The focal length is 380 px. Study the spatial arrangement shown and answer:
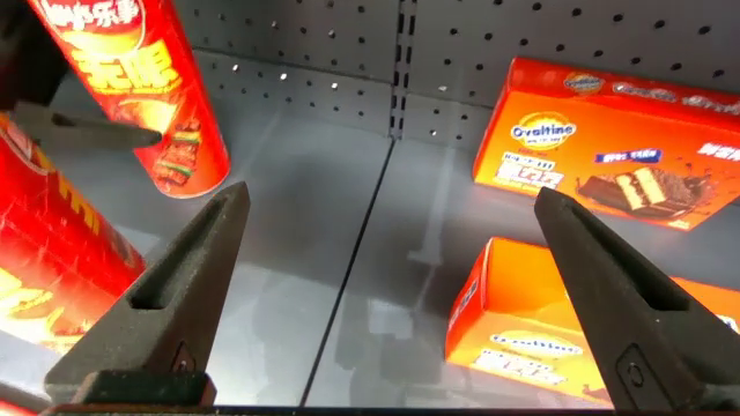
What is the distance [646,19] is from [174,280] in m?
0.307

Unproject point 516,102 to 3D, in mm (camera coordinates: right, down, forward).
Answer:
(105, -74, 270)

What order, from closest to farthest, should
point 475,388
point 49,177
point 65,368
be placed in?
point 65,368, point 49,177, point 475,388

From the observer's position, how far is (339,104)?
368mm

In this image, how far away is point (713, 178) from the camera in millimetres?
278

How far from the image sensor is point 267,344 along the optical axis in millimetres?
265

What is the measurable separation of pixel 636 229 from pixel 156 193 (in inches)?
16.61

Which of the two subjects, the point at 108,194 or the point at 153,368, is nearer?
the point at 153,368

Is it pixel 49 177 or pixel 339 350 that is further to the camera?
pixel 339 350

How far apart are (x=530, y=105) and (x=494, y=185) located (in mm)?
88

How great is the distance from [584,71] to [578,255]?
0.235 meters

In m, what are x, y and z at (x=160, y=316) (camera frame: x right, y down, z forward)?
(-0.040, 0.021, 0.073)

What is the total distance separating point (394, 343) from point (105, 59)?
0.252 metres

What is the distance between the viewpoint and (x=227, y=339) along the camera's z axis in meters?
0.266

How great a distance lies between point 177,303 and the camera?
76mm

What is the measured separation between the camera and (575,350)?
184 mm

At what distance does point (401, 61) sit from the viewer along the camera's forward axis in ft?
1.035

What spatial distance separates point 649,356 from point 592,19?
0.840ft

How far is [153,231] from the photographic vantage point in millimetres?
316

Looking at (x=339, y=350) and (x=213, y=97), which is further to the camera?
(x=213, y=97)

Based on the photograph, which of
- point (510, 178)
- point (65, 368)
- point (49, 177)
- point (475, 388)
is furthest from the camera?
point (510, 178)

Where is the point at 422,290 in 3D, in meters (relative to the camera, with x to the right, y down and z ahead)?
(0.041, 0.065, 0.290)

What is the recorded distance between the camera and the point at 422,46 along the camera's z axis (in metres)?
0.299
